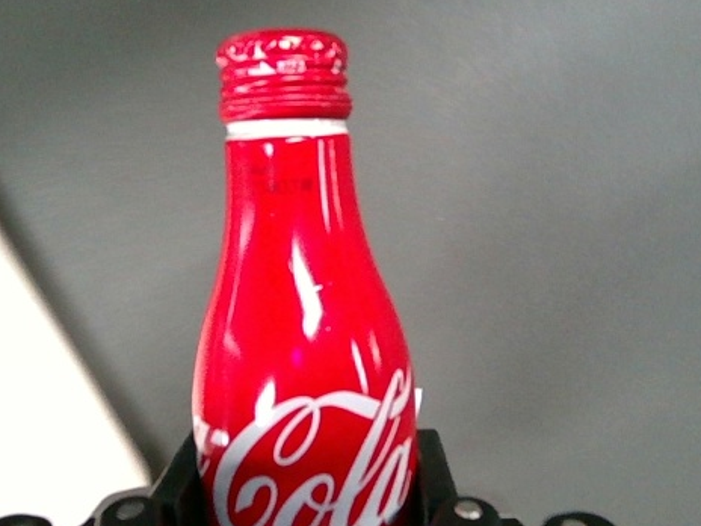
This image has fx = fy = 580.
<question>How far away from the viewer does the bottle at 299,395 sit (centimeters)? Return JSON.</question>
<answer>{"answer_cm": 10.9}</answer>
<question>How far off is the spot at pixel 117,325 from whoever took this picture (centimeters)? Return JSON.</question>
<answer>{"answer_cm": 30.5}</answer>
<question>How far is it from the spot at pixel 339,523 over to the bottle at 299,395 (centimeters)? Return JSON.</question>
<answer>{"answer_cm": 2.8}</answer>
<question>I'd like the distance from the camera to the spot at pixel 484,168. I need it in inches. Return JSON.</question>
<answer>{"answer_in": 12.2}</answer>
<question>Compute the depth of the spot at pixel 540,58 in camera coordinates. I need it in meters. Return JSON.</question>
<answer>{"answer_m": 0.306}</answer>
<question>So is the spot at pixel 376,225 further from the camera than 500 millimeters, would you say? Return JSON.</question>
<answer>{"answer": false}</answer>
